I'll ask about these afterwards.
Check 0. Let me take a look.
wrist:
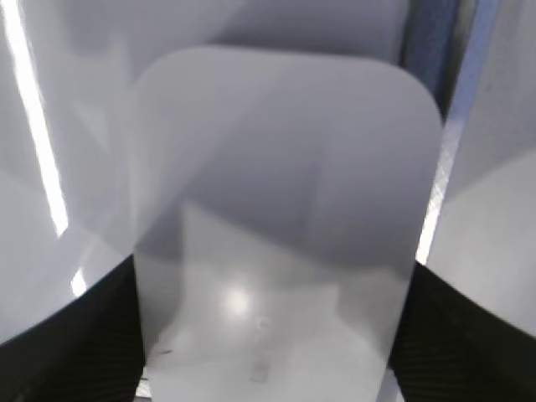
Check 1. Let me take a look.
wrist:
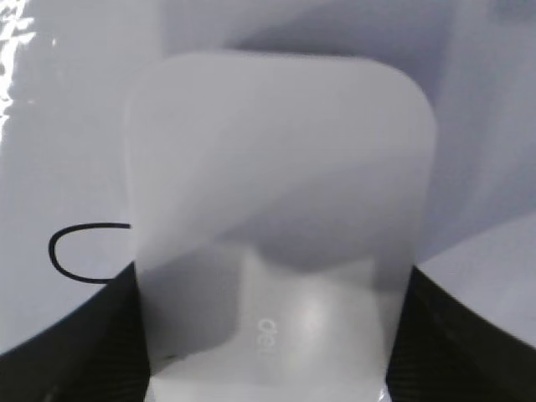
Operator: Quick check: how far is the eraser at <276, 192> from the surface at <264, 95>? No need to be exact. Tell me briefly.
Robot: approx 21mm
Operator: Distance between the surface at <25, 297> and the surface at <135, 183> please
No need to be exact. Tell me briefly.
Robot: It's about 103mm.
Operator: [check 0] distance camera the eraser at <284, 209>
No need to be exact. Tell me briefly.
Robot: The eraser at <284, 209> sits about 86mm away.
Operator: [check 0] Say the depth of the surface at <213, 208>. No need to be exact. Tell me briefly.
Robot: That's 87mm.
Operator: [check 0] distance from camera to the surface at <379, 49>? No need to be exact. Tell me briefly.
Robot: It's roughly 99mm from the lens.
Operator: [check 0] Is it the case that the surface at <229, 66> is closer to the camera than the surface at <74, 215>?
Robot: Yes
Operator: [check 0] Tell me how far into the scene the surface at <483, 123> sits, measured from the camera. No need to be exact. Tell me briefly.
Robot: About 112mm.
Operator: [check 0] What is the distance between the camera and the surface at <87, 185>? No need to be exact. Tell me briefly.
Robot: The surface at <87, 185> sits about 127mm away.
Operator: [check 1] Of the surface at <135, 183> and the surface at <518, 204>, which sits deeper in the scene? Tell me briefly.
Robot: The more distant is the surface at <518, 204>.
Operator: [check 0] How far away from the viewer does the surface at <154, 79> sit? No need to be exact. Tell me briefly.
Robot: About 81mm.
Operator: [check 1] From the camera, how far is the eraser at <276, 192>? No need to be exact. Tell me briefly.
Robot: Around 88mm.
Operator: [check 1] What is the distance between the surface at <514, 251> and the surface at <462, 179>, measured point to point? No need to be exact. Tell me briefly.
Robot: 30mm or so.
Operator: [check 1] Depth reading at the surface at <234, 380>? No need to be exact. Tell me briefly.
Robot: 107mm, roughly.
